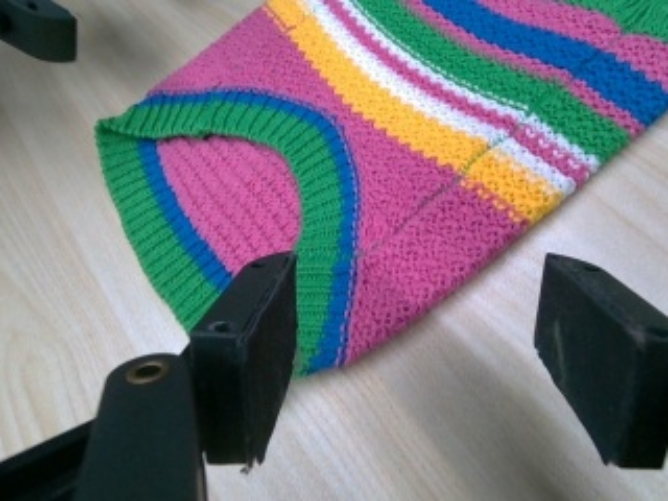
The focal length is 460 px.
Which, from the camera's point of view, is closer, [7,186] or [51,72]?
[7,186]

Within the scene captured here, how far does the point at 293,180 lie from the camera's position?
0.172m

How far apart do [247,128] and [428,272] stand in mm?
98

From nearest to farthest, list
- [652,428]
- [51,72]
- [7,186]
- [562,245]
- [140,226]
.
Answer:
[652,428]
[562,245]
[140,226]
[7,186]
[51,72]

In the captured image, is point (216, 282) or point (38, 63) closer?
point (216, 282)

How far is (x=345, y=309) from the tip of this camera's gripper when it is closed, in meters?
0.033

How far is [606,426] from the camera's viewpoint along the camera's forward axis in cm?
7.0

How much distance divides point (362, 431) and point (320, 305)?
0.127ft

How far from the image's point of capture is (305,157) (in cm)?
17.0

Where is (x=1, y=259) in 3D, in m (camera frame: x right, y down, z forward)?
(-0.141, 0.004, 0.204)

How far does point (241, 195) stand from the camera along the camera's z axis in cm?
17.5

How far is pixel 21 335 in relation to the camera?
0.601 feet

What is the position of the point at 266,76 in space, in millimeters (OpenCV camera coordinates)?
(-28, -73, 193)

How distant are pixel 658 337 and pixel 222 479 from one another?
0.119 m

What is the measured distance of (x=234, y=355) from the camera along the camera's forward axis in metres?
0.067

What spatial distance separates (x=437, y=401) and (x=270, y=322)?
6.9cm

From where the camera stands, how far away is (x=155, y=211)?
18.5 cm

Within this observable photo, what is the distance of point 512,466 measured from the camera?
11.3 centimetres

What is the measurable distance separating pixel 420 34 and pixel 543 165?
0.077 m

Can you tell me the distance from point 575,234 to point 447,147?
50 millimetres

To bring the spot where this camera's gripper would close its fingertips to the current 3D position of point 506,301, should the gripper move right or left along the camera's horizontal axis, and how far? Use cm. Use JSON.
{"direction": "right", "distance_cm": 3.3}

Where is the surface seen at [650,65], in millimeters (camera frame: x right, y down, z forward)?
(107, -62, 143)

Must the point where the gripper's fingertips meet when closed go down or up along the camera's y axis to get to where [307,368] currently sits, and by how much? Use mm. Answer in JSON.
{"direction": "down", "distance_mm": 28}

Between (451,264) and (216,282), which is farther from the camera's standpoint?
(216,282)

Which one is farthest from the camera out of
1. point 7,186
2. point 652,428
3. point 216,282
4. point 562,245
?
point 7,186

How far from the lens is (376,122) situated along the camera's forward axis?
16.7 centimetres

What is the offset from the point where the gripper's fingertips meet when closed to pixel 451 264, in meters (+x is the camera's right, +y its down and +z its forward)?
(0.017, -0.002, 0.024)
